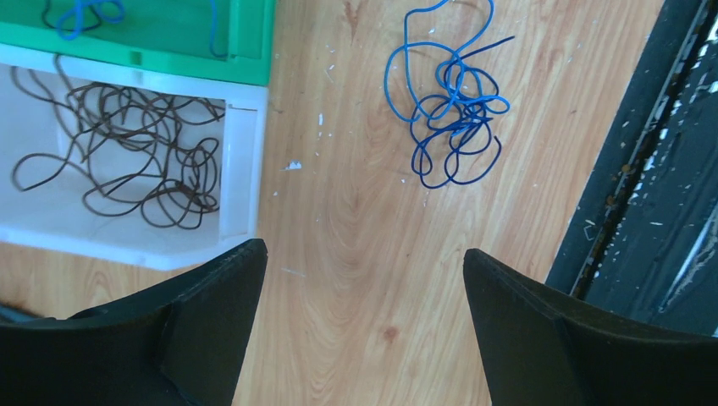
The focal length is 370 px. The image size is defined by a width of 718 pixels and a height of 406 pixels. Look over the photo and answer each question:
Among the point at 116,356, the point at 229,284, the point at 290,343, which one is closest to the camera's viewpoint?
the point at 116,356

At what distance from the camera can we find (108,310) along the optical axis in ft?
0.253

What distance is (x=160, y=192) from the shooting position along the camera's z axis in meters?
0.291

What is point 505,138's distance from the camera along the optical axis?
27.5cm

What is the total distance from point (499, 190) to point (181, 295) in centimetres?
25.2

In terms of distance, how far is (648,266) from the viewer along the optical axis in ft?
0.988

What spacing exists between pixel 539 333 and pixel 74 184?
343mm

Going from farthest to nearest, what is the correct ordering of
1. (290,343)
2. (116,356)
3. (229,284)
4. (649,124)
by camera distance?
(290,343)
(649,124)
(229,284)
(116,356)

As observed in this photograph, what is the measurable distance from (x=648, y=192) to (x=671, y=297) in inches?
3.83

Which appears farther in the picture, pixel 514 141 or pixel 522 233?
pixel 522 233

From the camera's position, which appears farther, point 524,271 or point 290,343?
point 290,343

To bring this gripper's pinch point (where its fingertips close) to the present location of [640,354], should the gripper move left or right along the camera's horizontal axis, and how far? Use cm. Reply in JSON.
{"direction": "right", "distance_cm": 4.2}

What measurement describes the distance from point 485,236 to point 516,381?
21.2 centimetres

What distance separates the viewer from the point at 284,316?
33.2 cm

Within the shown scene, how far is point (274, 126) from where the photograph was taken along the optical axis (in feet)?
0.916

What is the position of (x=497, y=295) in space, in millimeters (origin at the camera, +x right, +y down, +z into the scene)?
(40, 27, 111)

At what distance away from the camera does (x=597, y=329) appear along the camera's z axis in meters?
0.068

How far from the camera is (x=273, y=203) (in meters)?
0.298

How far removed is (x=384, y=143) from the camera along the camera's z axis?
280mm

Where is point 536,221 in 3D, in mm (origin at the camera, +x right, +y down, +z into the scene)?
(138, 12, 294)

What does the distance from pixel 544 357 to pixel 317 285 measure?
25.5cm

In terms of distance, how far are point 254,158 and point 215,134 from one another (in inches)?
1.99

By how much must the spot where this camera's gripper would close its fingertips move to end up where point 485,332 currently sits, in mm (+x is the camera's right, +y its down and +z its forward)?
(41, 23, -28)

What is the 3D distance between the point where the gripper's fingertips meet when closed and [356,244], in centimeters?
15.8

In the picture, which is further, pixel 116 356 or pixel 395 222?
pixel 395 222

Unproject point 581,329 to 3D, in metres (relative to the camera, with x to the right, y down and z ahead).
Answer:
(0.041, 0.024, 0.070)

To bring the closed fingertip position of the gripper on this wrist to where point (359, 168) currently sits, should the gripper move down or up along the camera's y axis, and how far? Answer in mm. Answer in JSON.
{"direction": "up", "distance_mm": 48}
